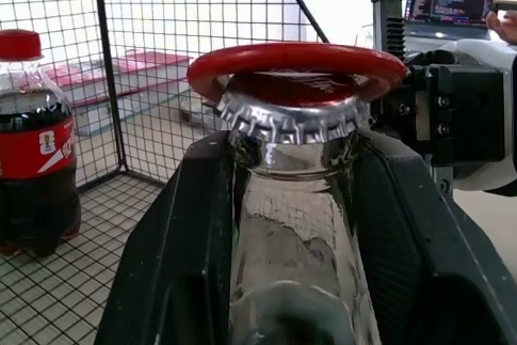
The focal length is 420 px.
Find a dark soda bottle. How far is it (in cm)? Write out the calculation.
Location: (22, 119)
Opposite edges: (16, 30), (33, 253)
Size in pixels = sqrt((33 - 16)^2 + (253 - 30)^2) = 224 px
True size: about 15.8 cm
Depth = focal length * true size / size in pixels = 420 * 15.8 / 224 = 29.6 cm
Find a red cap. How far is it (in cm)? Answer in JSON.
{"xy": [11, 44], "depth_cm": 25.9}
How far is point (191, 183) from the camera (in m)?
0.073
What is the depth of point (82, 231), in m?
0.339
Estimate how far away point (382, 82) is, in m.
0.078
